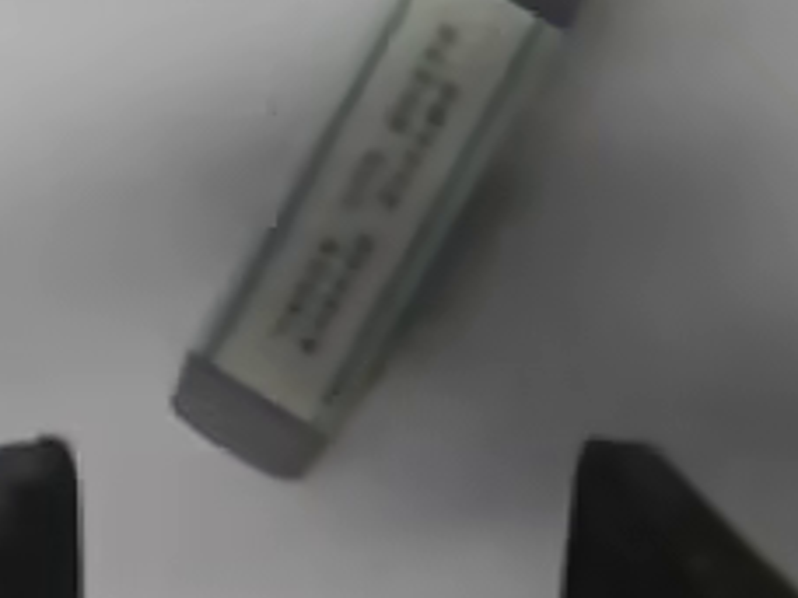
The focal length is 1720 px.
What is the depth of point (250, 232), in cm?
16.8
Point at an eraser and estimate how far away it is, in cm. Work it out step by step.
Location: (397, 155)
Endpoints: (326, 120), (469, 199)
Size in the image = sqrt((469 - 326)^2 + (199 - 120)^2) = 163 px
True size: about 1.5 cm
Distance from the camera = focal length * true size / size in the image = 1720 * 1.5 / 163 = 15.8 cm
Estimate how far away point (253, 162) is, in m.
0.168
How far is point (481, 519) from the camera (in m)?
0.167
